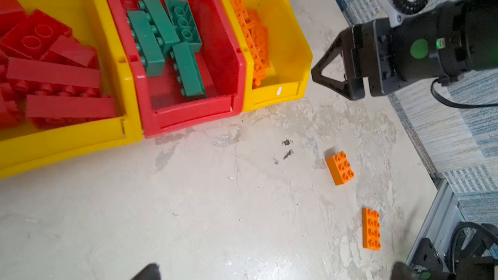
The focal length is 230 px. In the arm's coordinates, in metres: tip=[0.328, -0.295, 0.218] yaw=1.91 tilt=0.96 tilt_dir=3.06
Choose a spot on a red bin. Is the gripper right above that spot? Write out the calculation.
Red bin: pixel (167, 122)
Spot straight below the gripper: (179, 253)
Error right in the image ≈ -0.035 m
Error up in the image ≈ 0.124 m
Image right, in the arm's axes = (cos(yaw), sin(yaw)) = (cos(1.91), sin(1.91)) = (-0.333, 0.943)
Image up, in the arm's axes = (-sin(yaw), cos(yaw)) = (-0.943, -0.333)
Move = error right × image right + error up × image up = -0.035 × (-0.333, 0.943) + 0.124 × (-0.943, -0.333) = (-0.105, -0.074) m
Goal = tip + move = (0.328, -0.295) + (-0.105, -0.074) = (0.223, -0.369) m
Distance to move = √((-0.105)² + (-0.074)²) = 0.128 m
Lined up (within 0.02 m)? 0.128 ≥ 0.02, so no
